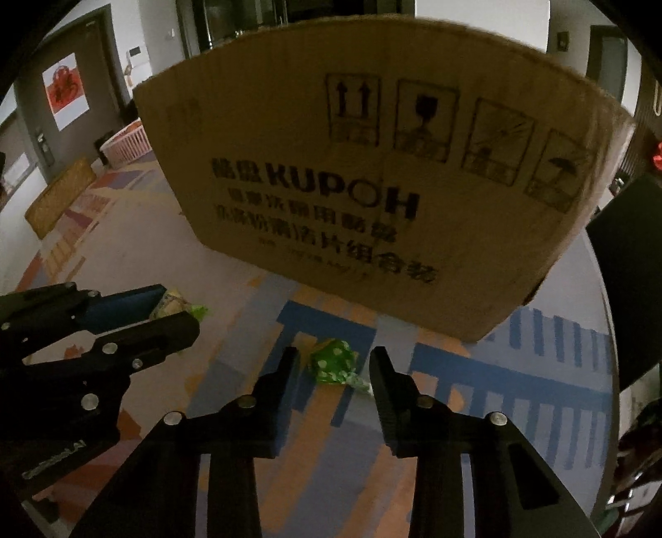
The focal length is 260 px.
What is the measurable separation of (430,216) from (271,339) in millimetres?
119

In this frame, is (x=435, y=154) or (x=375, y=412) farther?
(x=375, y=412)

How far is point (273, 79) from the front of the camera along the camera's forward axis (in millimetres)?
62

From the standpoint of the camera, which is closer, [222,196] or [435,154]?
[435,154]

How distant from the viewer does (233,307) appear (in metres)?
0.17

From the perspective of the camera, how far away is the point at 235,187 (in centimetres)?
11.9

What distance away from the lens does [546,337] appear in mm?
139

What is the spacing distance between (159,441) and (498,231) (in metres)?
0.13

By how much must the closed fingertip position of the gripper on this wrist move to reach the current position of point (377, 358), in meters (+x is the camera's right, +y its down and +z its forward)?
(0.017, -0.004, -0.022)

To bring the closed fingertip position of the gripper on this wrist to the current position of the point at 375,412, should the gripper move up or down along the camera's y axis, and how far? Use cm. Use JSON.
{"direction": "down", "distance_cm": 3.4}

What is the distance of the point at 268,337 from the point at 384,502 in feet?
0.40

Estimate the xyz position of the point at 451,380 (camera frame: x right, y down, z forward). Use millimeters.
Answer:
(69, 57, 133)

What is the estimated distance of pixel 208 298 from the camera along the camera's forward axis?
176 millimetres

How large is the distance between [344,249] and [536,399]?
15.8 centimetres

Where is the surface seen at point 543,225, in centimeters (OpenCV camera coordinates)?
(6.9, -2.0, 6.1)

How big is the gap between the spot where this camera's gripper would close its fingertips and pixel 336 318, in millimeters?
36

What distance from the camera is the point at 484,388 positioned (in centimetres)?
12.7

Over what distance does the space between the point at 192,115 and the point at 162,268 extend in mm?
158

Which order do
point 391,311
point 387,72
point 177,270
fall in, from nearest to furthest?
point 387,72, point 391,311, point 177,270

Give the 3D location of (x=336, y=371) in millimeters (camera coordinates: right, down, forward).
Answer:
(1, 43, 122)

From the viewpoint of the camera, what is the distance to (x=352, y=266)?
13.1 cm

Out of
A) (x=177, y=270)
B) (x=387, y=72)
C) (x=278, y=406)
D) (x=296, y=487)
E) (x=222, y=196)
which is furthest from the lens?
(x=177, y=270)

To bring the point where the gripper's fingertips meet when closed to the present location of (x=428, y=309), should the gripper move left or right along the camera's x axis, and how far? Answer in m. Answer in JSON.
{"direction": "right", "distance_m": 0.050}

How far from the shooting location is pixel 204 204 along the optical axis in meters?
0.15

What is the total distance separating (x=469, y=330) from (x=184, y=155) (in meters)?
0.19

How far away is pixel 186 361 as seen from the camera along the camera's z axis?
0.15 metres

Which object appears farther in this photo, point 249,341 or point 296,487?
point 249,341
